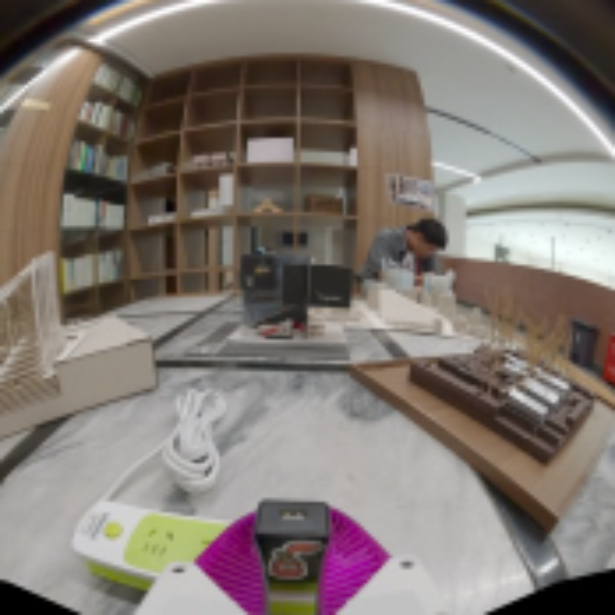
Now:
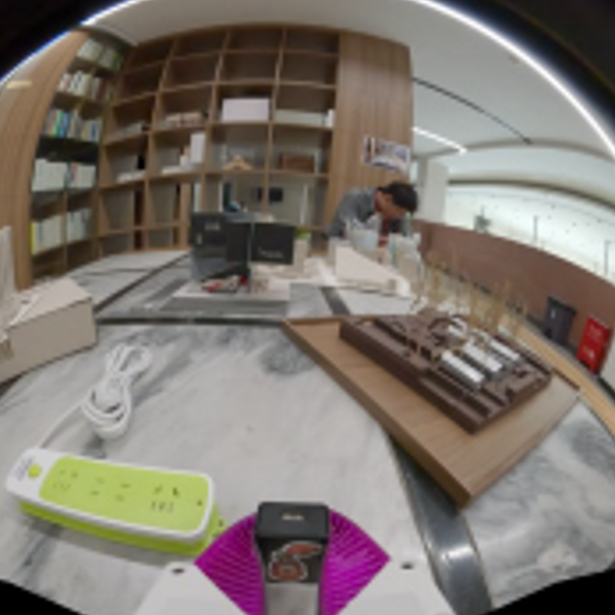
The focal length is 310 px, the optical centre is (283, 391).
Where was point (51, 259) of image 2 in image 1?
[82, 300]
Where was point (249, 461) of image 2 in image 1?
[359, 511]
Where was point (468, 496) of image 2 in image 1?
[555, 520]
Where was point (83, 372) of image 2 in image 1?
[146, 417]
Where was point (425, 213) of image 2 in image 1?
[449, 249]
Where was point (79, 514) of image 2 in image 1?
hidden
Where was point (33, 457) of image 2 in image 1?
[108, 513]
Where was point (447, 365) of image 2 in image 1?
[513, 401]
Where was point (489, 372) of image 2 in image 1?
[550, 405]
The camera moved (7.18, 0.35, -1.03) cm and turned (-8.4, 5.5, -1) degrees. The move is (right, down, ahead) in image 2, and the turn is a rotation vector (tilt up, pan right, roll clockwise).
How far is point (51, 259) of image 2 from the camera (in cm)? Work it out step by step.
Match in image 1: (82, 300)
Lens distortion: too large to triangulate
Estimated depth ≈ 185.5 cm
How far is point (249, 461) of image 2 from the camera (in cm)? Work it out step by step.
Match in image 1: (359, 511)
Lens distortion: too large to triangulate
Estimated depth ≈ 28.2 cm
